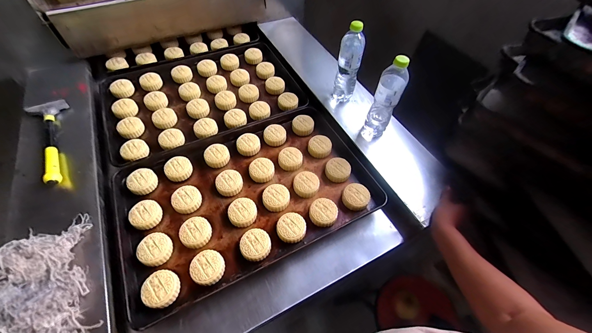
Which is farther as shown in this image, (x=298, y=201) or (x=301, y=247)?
(x=298, y=201)

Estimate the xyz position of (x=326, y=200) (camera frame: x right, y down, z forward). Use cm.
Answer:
(7.5, 8.2, 60.9)

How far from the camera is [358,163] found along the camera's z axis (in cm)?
68.3

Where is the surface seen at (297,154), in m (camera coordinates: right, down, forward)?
(0.004, -0.032, 0.690)

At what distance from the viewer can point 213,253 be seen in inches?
20.95

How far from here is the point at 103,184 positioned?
25.28 inches

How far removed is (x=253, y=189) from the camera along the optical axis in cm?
65.5

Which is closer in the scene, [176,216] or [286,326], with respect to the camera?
[176,216]

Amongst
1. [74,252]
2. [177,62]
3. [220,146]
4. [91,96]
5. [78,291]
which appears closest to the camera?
[78,291]

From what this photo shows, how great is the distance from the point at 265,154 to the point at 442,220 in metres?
0.467

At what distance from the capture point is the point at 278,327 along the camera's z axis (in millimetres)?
1217

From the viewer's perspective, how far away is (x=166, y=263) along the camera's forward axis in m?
0.537

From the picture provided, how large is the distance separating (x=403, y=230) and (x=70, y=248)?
73.8cm

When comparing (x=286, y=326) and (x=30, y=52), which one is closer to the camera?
(x=30, y=52)

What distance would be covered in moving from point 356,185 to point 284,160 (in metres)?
0.203

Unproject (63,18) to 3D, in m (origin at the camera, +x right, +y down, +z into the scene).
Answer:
(-0.709, -0.453, 0.763)

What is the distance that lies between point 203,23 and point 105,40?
0.334 metres

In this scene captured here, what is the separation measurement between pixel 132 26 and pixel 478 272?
1.195m

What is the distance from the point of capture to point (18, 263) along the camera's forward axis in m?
0.450

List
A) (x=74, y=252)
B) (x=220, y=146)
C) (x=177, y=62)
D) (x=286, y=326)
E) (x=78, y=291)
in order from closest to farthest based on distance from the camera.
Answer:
(x=78, y=291), (x=74, y=252), (x=220, y=146), (x=177, y=62), (x=286, y=326)

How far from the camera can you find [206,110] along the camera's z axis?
0.796m

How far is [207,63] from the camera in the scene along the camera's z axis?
0.900m

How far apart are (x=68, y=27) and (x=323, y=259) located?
103.1 cm
